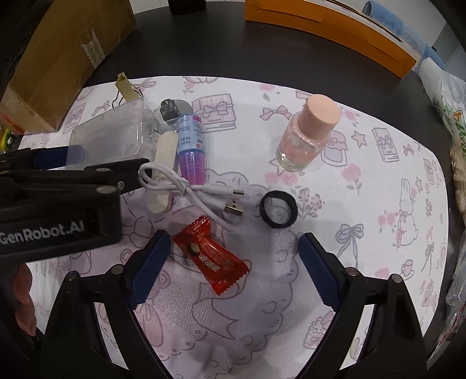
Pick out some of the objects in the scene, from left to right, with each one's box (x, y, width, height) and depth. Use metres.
- clear plastic box: [66, 99, 90, 71]; 0.110 m
- gold binder clip: [112, 72, 31, 36]; 0.141 m
- white USB cable: [138, 162, 106, 69]; 0.112 m
- wooden nail file: [147, 131, 32, 82]; 0.115 m
- red candy wrapper: [172, 216, 77, 79]; 0.099 m
- blue and purple tube: [177, 114, 27, 71]; 0.117 m
- black hair tie: [259, 190, 39, 39]; 0.118 m
- pink glass bottle: [277, 94, 64, 77]; 0.090 m

